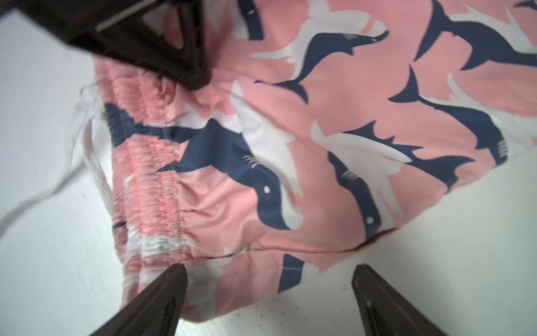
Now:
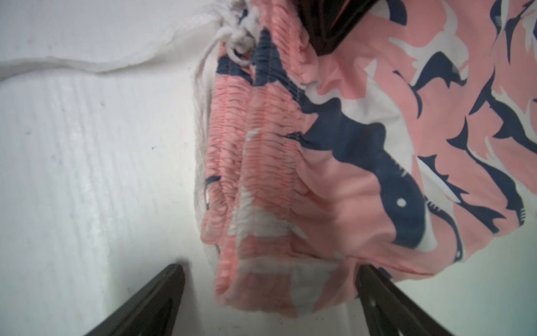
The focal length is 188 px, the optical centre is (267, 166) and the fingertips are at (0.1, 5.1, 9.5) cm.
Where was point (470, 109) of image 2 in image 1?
[415, 54]
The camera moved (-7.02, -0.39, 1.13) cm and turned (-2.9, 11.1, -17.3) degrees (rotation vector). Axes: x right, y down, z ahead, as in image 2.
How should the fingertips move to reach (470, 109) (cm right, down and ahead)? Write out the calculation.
Same point in image 1: (415, 54)
Lens distortion: small
Without the rotation = (415, 54) rotated by (2.9, -11.1, 17.3) degrees = (390, 96)
Disparity in x = 390 - 470 = -80 px
Pixels from centre = 390 - 267 = 123 px
Depth = (focal length * move right - pixels from centre * move ahead) / disparity = (188 * (-7.02) - 123 * 1.13) / (-80) = (-1319.76 - 138.99) / (-80) = -1458.75 / (-80) = 18.2 cm
Right of the camera: about 19.6 cm
Down from the camera: about -5.2 cm
From the fingertips = (right, down, depth) - fingertips = (19.6, -5.2, 18.2) - (0.1, 5.1, 9.5) = (19.5, -10.3, 8.7) cm
Between the fingers? no
